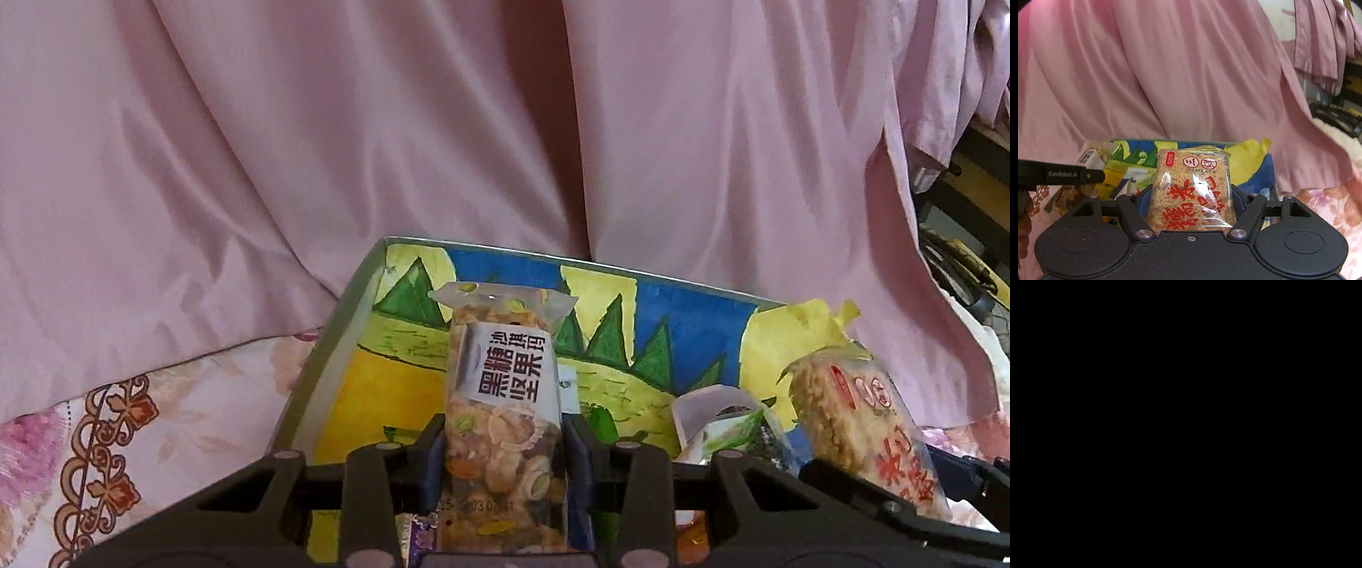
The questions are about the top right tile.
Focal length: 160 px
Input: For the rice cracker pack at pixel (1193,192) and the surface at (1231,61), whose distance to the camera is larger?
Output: the surface at (1231,61)
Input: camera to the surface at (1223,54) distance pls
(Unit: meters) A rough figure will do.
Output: About 0.29 m from the camera.
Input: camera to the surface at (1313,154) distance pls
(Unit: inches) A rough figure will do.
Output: Around 9 in.
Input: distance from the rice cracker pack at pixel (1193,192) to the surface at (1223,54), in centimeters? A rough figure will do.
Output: approx 29 cm
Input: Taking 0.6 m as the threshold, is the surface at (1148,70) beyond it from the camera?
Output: no
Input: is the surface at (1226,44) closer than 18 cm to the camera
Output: no
